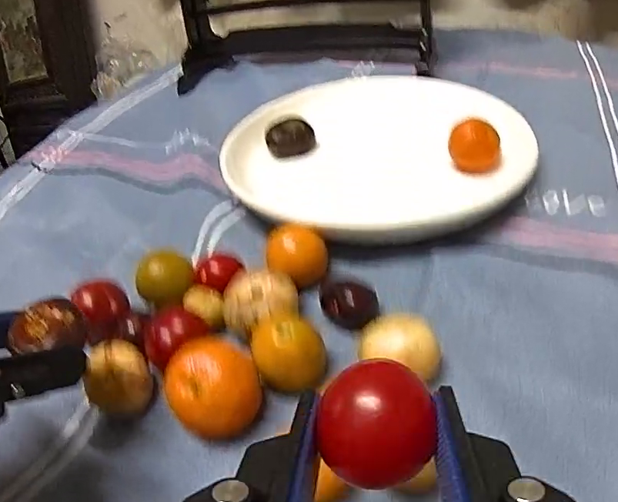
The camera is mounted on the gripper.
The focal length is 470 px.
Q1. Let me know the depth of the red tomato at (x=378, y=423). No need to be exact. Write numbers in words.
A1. ninety-nine millimetres

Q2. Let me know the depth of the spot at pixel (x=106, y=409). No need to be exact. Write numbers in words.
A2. two hundred twenty-eight millimetres

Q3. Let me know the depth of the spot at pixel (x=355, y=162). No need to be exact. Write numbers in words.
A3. three hundred ninety-seven millimetres

